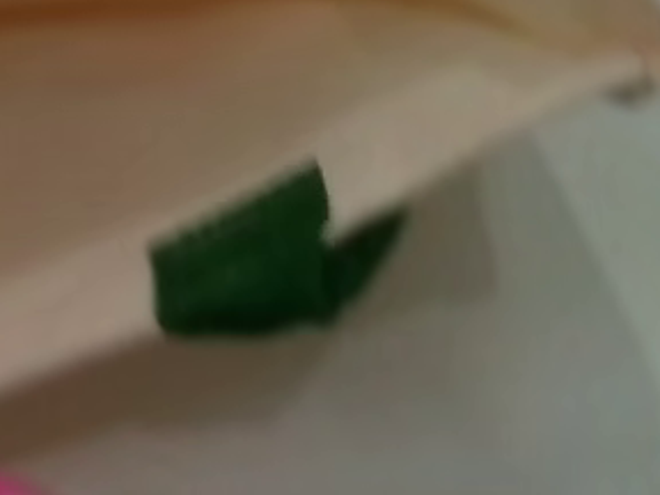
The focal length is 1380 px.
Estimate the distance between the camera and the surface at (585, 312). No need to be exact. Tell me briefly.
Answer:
Approximately 38cm.
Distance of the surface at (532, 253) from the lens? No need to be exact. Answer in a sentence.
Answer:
It's 40cm away.
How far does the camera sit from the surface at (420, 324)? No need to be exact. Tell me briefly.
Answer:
Approximately 38cm.
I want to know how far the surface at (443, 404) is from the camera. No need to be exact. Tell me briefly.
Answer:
36cm.
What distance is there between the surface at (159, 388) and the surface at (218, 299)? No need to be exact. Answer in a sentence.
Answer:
My estimate is 7cm.
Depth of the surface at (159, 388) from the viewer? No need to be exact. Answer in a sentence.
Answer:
I'd say 37cm.
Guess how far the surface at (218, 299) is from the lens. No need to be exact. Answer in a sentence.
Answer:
It's about 30cm away.
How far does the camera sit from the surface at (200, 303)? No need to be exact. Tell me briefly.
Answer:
Maybe 30cm.
